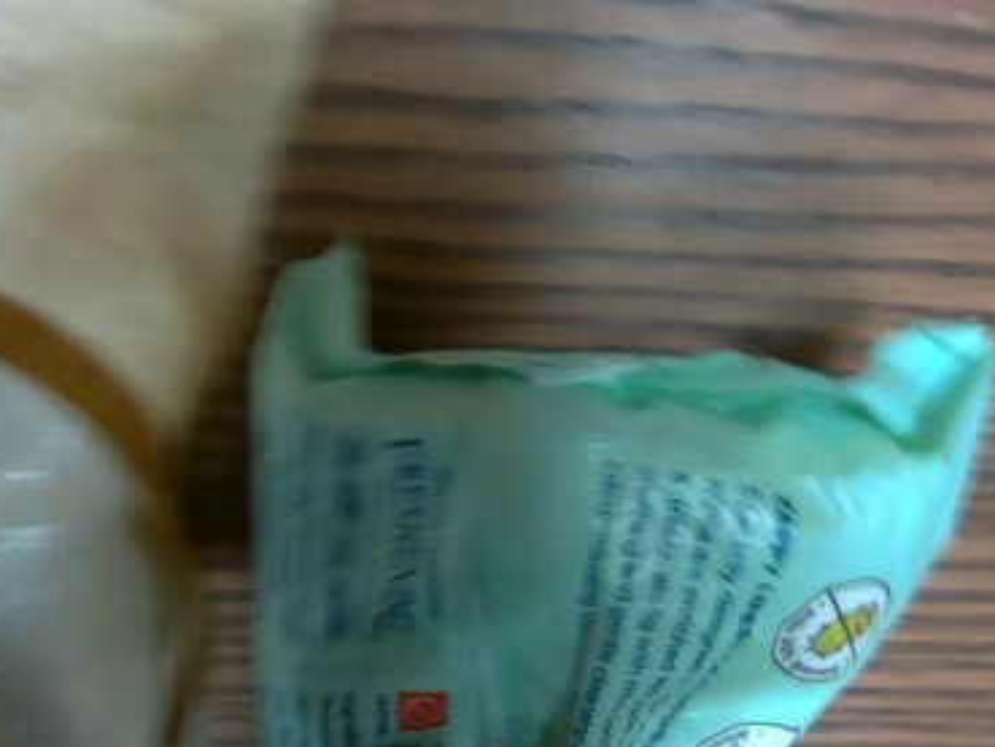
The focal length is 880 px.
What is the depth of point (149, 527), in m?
0.099
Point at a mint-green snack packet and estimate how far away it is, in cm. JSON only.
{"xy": [599, 548], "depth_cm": 8.2}
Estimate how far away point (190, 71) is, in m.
0.087
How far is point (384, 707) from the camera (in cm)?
9.0
